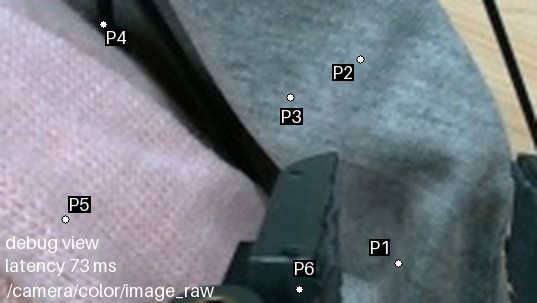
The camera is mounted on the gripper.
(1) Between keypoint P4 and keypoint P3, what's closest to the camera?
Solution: keypoint P3
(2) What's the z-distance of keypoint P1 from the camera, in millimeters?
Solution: approximately 92 mm
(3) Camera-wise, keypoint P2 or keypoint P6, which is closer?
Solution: keypoint P6
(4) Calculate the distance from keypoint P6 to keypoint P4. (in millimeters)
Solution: approximately 69 mm
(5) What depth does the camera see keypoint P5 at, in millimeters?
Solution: approximately 96 mm
